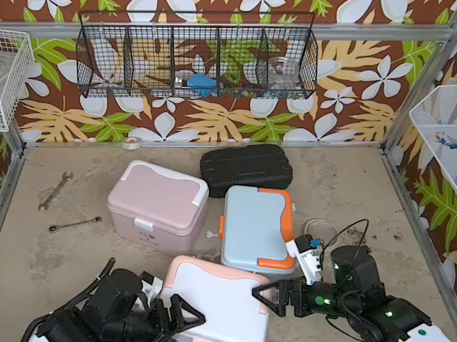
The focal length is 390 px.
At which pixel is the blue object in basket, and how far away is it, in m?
(203, 85), 0.960 m
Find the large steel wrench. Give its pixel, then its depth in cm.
(42, 207), 108.5 cm
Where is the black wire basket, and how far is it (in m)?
(274, 54), 0.989 m
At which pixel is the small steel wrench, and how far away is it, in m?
(53, 229), 1.032 m
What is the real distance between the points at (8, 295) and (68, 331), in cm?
42.2
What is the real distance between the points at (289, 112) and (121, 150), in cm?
53.1
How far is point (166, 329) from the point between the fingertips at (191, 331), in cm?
10.3
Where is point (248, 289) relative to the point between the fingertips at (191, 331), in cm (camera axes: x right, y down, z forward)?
11.4, -7.3, 2.7
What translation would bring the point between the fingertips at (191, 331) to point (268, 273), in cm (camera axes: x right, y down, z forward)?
16.3, -9.6, 6.9
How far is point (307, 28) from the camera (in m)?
0.932
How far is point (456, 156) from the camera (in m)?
0.954
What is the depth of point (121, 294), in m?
0.597
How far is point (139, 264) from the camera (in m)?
0.973
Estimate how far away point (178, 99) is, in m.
1.154
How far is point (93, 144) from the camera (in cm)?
125.9
